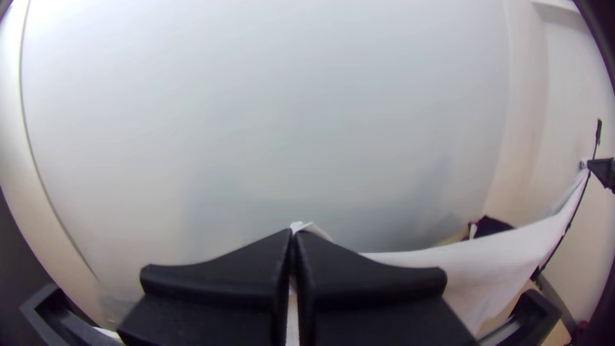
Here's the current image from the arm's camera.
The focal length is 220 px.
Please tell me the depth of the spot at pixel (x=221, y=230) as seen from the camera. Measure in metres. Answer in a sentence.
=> From the viewpoint of this photo, the spot at pixel (x=221, y=230) is 0.568 m away.
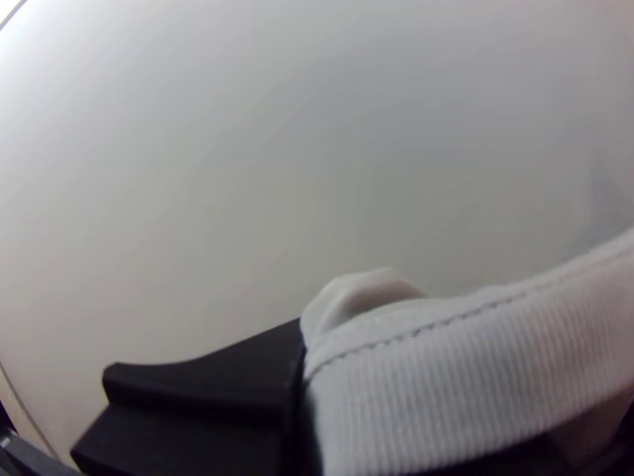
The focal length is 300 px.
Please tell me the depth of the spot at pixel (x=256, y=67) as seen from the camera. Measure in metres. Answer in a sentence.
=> From the viewpoint of this photo, the spot at pixel (x=256, y=67) is 0.331 m away.
